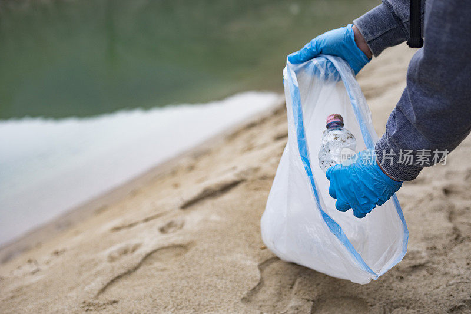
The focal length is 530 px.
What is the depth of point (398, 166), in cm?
90.1
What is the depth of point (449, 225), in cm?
116.7
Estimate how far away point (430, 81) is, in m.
0.818
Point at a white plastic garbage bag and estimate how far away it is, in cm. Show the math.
Pixel: (307, 184)
Opposite edges: (310, 60), (342, 278)
Size in the image = √((342 - 310)² + (278 - 60)²) = 220 px
Physical size ≈ 43.9 cm
Distance from the camera = focal length × physical size / size in the image = 530 × 43.9 / 220 = 105.8 cm
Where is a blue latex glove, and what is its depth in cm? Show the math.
Pixel: (333, 48)
Opposite edges: (288, 56), (364, 52)
Size in the image = √((364 - 288)² + (56 - 52)²) = 76 px
Physical size ≈ 15.9 cm
Distance from the camera = focal length × physical size / size in the image = 530 × 15.9 / 76 = 110.9 cm
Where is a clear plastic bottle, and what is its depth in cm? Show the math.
Pixel: (335, 142)
Opposite edges: (326, 171), (341, 115)
Size in the image = √((341 - 326)² + (171 - 115)²) = 58 px
Physical size ≈ 11.3 cm
Distance from the camera = focal length × physical size / size in the image = 530 × 11.3 / 58 = 103.3 cm
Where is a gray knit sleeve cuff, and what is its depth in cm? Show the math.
Pixel: (394, 162)
Opposite edges: (375, 145), (413, 179)
Size in the image = √((413 - 375)² + (179 - 145)²) = 51 px
Physical size ≈ 8.8 cm
Distance from the camera = focal length × physical size / size in the image = 530 × 8.8 / 51 = 91.5 cm
